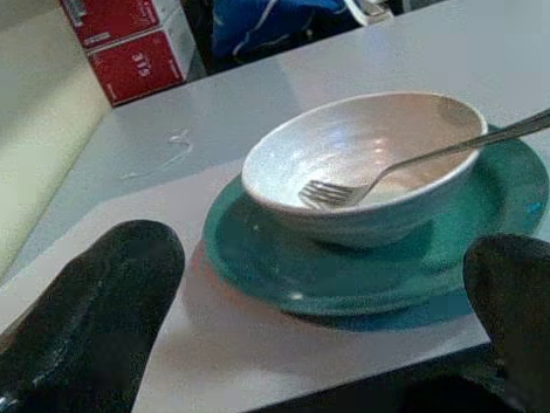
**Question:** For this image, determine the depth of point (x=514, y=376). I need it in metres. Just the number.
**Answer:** 0.083

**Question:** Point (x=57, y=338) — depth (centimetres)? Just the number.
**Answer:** 6.2

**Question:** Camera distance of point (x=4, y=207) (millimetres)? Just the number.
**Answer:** 476

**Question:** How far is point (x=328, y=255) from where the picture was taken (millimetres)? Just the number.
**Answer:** 298

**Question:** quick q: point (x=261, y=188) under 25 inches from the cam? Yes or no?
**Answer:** Yes

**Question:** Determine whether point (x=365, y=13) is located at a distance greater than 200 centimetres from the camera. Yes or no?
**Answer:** No

